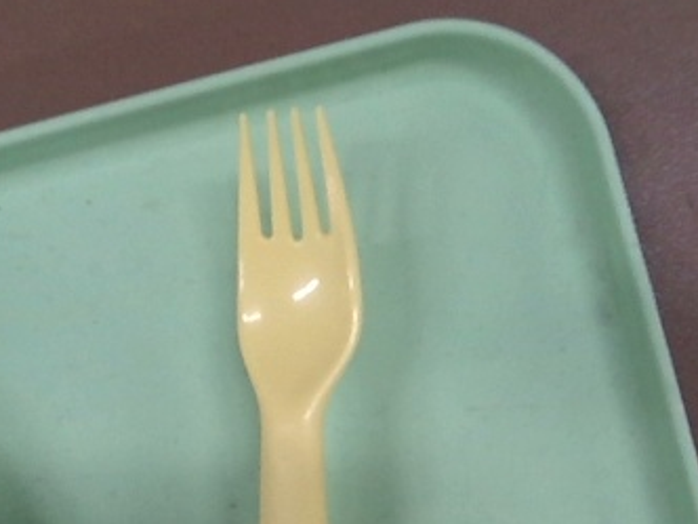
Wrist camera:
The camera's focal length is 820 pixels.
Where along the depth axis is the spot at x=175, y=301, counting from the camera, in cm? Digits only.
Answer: 17.7
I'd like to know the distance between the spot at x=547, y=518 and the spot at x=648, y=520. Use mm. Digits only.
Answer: 21
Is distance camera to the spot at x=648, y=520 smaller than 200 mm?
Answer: yes
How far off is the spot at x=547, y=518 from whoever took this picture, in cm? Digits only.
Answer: 16.8
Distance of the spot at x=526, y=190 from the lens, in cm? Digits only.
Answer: 17.7
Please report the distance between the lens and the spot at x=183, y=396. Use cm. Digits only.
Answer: 17.4
